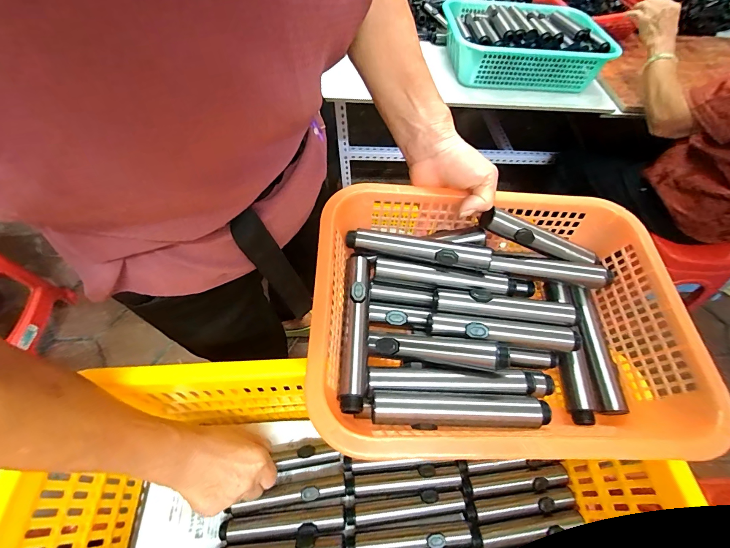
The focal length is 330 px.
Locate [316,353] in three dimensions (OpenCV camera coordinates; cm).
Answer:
(-3.8, 6.2, 26.2)

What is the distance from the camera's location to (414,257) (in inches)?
13.93

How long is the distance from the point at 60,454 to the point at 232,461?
16.2 centimetres

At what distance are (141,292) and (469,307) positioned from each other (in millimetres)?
332

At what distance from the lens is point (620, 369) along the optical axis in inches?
13.17

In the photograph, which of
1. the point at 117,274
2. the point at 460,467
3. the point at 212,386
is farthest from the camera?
the point at 460,467

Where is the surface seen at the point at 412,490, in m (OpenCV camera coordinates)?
(0.062, 0.279, 0.427)

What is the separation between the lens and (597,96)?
0.894 m

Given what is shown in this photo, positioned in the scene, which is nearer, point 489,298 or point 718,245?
point 489,298

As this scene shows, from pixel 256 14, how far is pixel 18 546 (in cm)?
43.4

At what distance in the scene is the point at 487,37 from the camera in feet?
2.479

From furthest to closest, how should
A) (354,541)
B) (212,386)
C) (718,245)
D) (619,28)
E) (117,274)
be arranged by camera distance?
(619,28) > (718,245) > (354,541) > (212,386) > (117,274)

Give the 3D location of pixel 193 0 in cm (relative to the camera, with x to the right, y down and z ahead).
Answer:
(-7.7, -12.3, 15.3)

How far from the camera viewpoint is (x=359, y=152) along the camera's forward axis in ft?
3.835

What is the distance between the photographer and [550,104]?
814 mm

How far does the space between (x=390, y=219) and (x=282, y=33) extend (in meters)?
0.207

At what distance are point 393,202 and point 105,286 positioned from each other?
28.5 cm

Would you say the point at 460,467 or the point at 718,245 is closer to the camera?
the point at 460,467

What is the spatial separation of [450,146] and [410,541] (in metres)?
0.451

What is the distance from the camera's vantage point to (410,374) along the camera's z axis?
0.298 metres

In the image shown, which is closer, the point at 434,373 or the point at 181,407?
the point at 434,373

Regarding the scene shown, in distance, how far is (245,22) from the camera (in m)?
0.173

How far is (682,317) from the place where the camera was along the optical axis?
0.293 m
